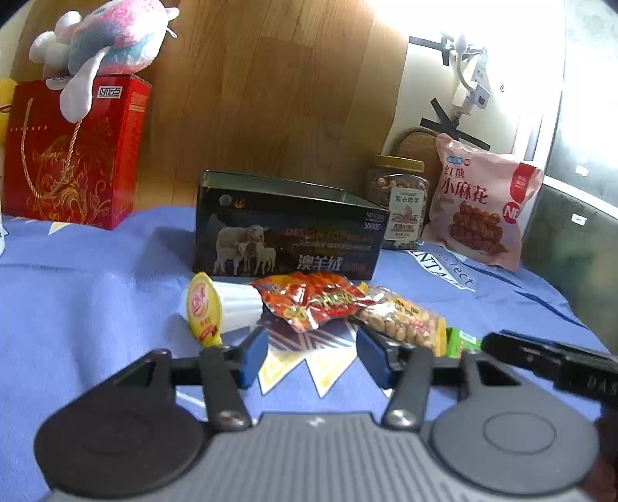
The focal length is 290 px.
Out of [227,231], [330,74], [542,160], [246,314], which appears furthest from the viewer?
[542,160]

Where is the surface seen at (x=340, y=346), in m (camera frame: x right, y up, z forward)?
(0.018, -0.061, 0.209)

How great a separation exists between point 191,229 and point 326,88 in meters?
0.304

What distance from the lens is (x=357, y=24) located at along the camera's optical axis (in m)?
0.353

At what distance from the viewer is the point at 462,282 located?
387mm

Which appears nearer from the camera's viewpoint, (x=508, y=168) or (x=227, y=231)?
(x=227, y=231)

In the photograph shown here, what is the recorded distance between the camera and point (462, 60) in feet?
1.362

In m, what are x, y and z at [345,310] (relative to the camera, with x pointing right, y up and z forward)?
(0.023, -0.035, 0.222)

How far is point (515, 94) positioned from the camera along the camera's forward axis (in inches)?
20.40

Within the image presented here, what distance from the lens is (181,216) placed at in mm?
365

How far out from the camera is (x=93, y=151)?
24.3cm

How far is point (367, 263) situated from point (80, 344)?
28.3cm

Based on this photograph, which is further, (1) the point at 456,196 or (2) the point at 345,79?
(1) the point at 456,196

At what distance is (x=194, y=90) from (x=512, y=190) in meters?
0.576

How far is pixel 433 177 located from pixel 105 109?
562 millimetres

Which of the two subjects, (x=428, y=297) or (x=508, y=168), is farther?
(x=508, y=168)

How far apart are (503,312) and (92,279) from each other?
0.452 metres

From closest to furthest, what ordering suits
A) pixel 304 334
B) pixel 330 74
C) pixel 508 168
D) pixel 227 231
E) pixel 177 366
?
pixel 177 366
pixel 304 334
pixel 227 231
pixel 330 74
pixel 508 168

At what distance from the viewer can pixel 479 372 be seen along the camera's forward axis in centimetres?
8.1

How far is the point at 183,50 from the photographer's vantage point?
0.310 metres

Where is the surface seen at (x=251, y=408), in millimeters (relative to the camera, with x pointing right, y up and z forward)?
(-36, -78, 140)

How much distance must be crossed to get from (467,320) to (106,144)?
0.455 m

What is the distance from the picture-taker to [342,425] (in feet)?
0.190
